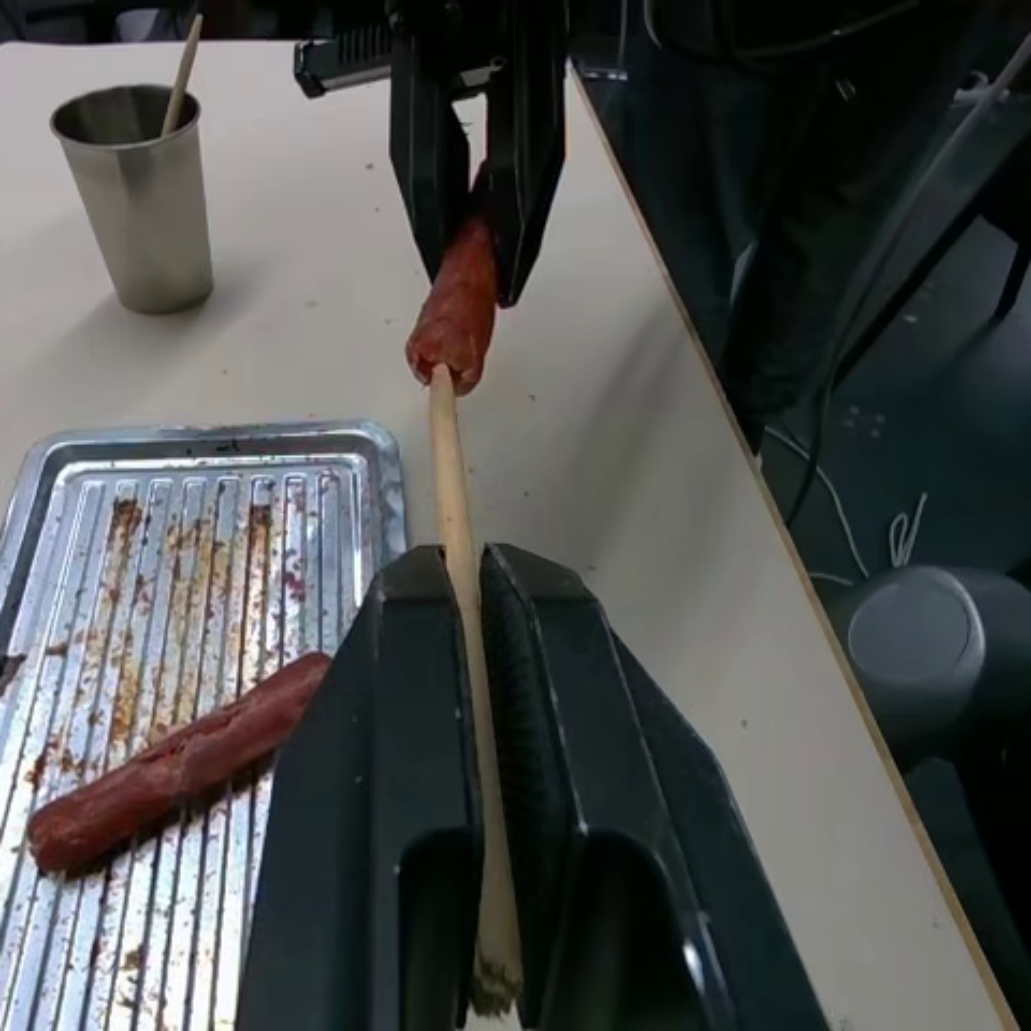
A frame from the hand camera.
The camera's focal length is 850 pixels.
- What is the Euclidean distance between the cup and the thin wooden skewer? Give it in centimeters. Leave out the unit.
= 29.5
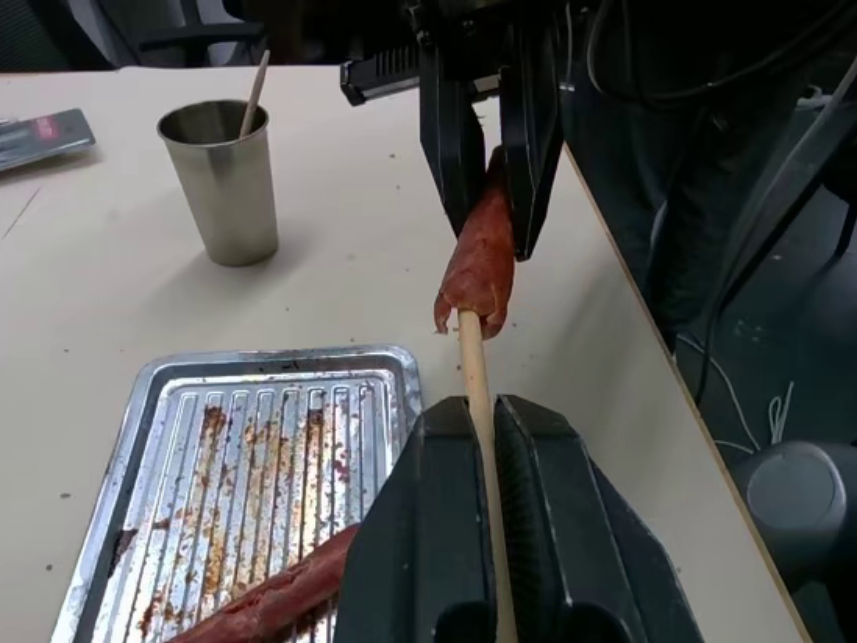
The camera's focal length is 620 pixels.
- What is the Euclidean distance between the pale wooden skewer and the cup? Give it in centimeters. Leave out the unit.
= 29.8
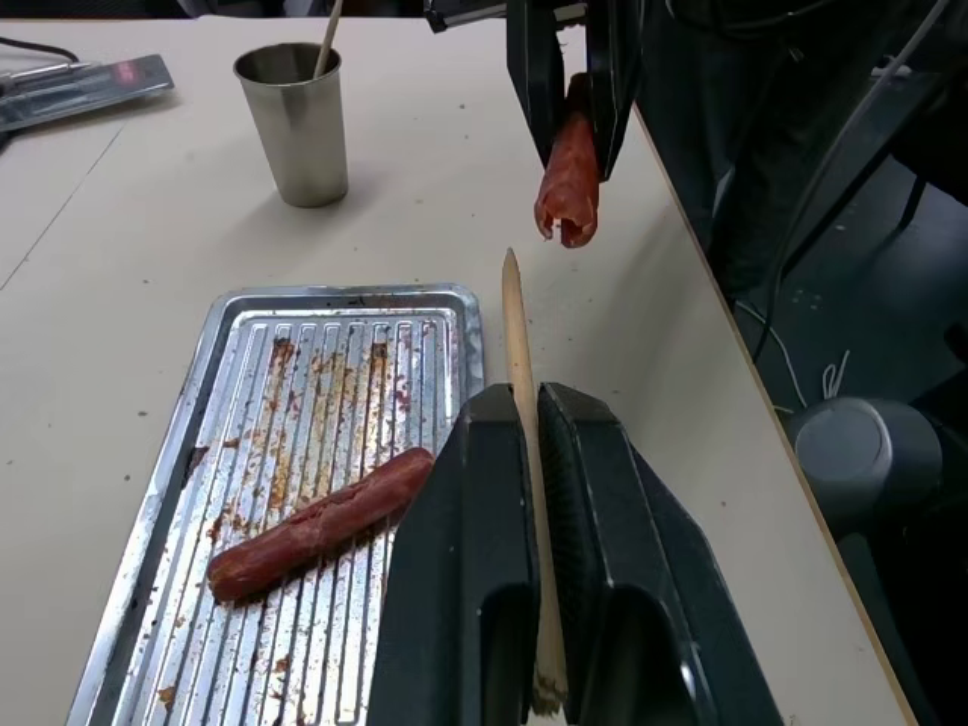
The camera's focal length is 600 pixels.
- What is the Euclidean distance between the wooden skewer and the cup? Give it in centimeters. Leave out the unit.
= 30.5
